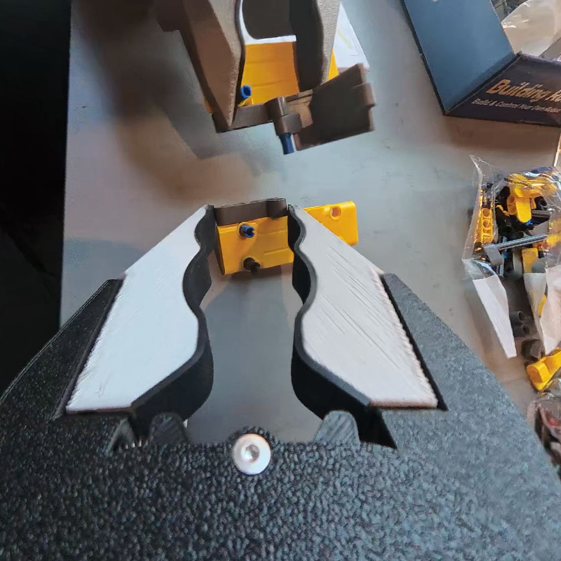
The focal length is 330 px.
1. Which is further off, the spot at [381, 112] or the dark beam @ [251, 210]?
The spot at [381, 112]
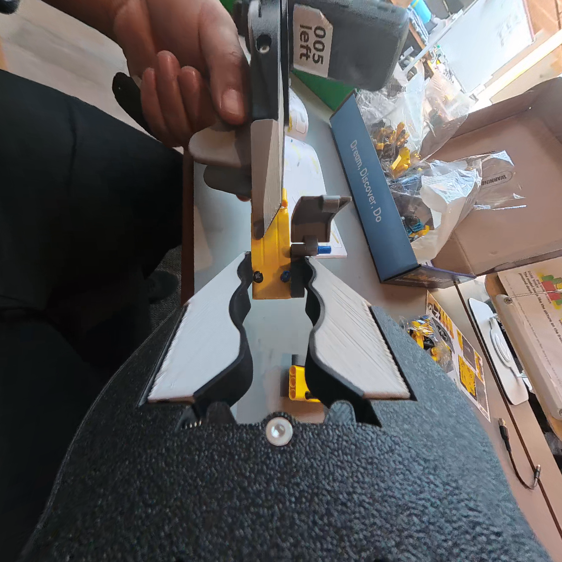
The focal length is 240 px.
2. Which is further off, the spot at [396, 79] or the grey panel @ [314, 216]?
The spot at [396, 79]
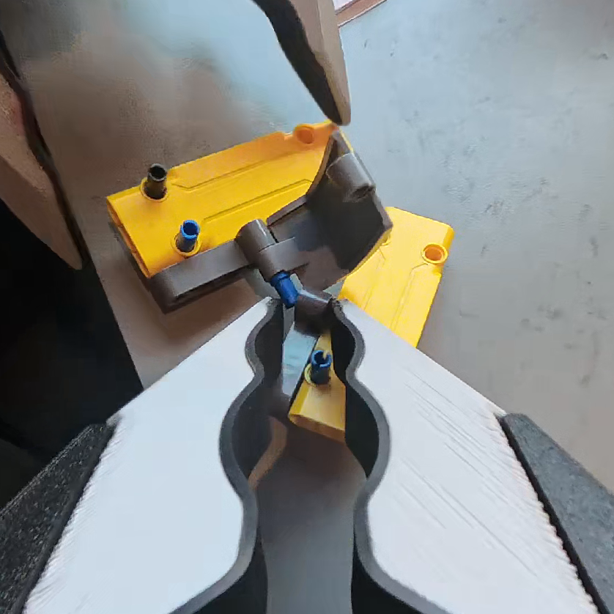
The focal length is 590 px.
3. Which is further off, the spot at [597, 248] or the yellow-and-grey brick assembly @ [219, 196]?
The spot at [597, 248]
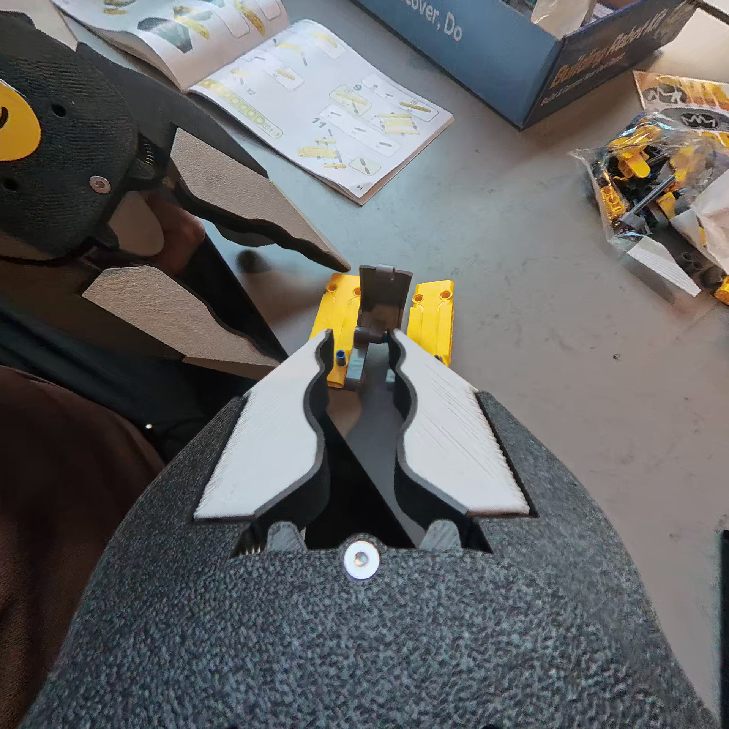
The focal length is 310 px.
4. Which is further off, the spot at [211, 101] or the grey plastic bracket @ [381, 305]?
The spot at [211, 101]
